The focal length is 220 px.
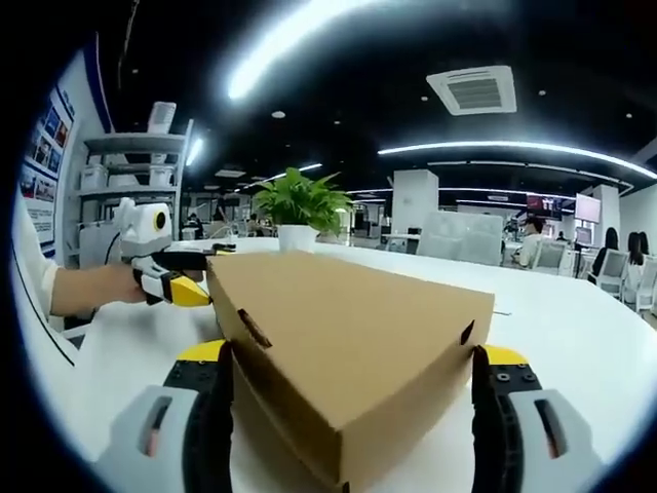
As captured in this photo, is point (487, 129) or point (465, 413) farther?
point (487, 129)

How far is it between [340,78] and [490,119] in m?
2.132

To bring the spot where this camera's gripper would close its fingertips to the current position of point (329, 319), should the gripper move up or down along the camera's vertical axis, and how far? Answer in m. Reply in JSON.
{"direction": "up", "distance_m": 0.020}

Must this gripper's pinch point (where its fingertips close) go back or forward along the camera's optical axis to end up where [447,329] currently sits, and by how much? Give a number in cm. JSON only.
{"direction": "back", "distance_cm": 3.3}

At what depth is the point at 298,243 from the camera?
0.765 meters

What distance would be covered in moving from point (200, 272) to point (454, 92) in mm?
2679

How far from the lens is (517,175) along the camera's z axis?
3.864m

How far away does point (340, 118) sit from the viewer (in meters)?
2.921

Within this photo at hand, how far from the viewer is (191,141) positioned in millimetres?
3074

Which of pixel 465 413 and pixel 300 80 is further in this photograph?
pixel 300 80

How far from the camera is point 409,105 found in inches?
92.19

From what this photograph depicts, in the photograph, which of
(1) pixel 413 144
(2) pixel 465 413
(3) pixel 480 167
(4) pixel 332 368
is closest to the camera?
(4) pixel 332 368

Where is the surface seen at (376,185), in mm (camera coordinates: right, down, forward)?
(808, -1652, 5299)

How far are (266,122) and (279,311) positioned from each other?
3.827 metres

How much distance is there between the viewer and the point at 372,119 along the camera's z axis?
113.58 inches

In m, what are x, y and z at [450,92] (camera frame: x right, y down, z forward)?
(1.172, -1.748, 1.707)

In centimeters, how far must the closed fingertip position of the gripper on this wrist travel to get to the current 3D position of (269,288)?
7.2

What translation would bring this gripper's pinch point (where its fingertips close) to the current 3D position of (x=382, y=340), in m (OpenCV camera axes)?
(0.005, -0.016, -0.040)

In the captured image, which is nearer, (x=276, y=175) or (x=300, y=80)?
(x=300, y=80)

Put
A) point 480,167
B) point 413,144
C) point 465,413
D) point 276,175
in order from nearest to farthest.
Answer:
point 465,413 < point 413,144 < point 480,167 < point 276,175

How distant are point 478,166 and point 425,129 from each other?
215.7 cm

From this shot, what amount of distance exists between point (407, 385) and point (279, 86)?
3.035m

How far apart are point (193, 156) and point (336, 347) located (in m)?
5.449

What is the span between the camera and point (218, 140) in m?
3.347

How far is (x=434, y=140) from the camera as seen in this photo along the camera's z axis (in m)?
3.233

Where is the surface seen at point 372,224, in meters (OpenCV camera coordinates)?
(0.699, -0.653, 5.417)

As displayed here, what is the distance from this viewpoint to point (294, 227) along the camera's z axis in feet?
2.420
